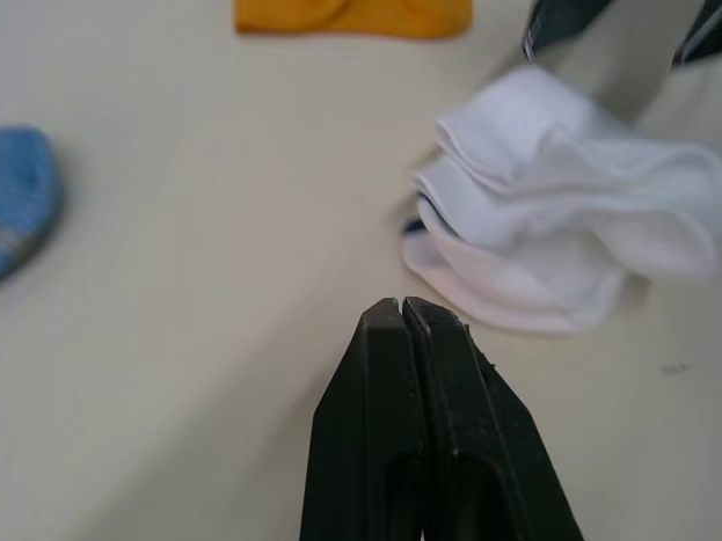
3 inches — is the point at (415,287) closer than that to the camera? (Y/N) N
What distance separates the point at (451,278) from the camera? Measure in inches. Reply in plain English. The estimated depth of the point at (451,278) from the camera is 6.0 inches.
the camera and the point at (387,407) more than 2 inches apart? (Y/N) Y
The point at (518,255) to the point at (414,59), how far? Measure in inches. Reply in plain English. The point at (414,59) lies at a distance from the point at (518,255) of about 5.4 inches.
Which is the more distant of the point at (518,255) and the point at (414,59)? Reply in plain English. Between the point at (414,59) and the point at (518,255), the one that lies farther from the camera is the point at (414,59).
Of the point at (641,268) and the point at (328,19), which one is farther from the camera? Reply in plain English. Measured from the camera, the farther of the point at (328,19) and the point at (641,268) is the point at (328,19).
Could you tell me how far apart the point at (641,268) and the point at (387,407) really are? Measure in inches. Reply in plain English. The 3D distance between the point at (641,268) and the point at (387,407) comes to 4.2 inches.
